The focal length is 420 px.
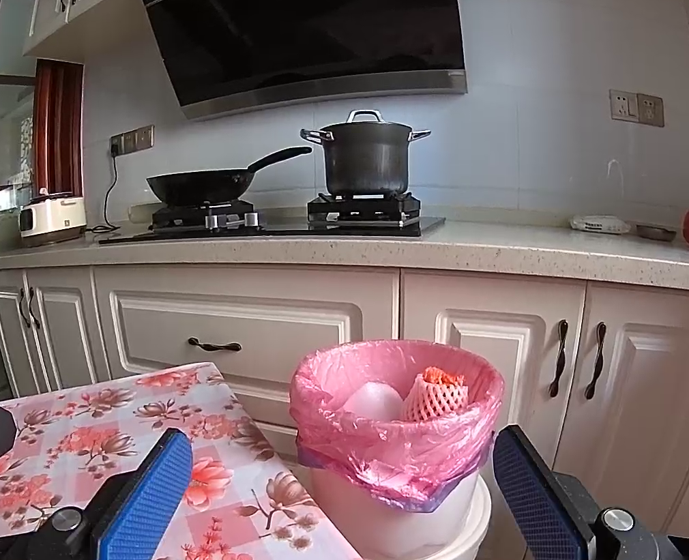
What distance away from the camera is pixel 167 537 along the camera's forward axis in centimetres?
29.7

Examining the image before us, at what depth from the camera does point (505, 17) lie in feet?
3.27

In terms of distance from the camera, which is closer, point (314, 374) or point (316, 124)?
point (314, 374)

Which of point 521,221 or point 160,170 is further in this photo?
point 160,170

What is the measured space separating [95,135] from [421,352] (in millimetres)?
1758

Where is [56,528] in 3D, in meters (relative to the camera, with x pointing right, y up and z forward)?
(-0.062, -0.051, 0.062)

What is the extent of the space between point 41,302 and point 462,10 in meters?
1.52

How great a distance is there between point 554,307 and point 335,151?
560mm

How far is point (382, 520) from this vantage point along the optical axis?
1.262ft

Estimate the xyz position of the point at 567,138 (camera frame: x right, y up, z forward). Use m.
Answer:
(0.622, 0.412, 1.019)

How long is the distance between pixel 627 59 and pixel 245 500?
1378mm

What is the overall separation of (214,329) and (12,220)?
1424 millimetres

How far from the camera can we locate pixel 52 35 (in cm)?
112.9

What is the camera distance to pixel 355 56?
1.04 metres

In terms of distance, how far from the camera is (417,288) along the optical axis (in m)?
0.66

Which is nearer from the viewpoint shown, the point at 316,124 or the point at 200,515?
the point at 200,515

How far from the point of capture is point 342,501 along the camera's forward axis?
15.15 inches

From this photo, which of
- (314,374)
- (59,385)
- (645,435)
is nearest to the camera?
(314,374)

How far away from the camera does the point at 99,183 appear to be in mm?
1607

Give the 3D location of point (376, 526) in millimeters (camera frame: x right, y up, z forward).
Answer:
(35, -260, 390)

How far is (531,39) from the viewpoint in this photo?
989 mm

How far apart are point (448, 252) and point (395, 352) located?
0.17 metres

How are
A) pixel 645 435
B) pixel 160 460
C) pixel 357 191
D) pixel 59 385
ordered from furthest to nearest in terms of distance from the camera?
pixel 59 385 > pixel 357 191 > pixel 645 435 > pixel 160 460
